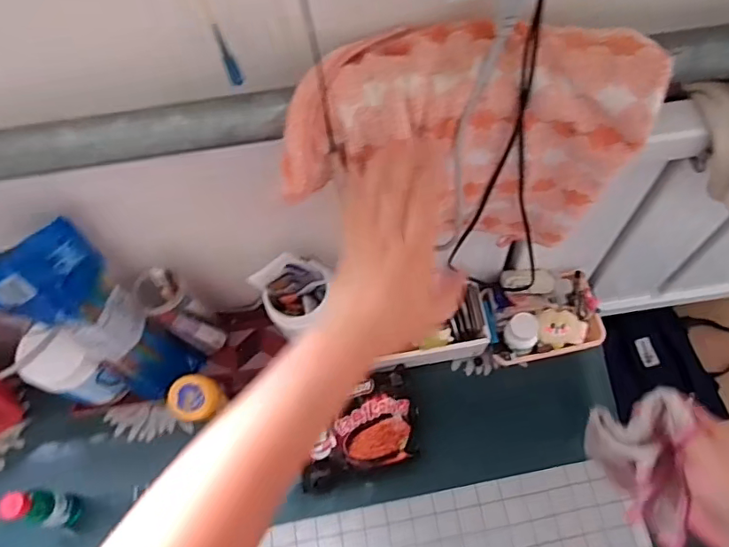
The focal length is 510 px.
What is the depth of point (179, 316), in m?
0.698
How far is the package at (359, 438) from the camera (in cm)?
72.4
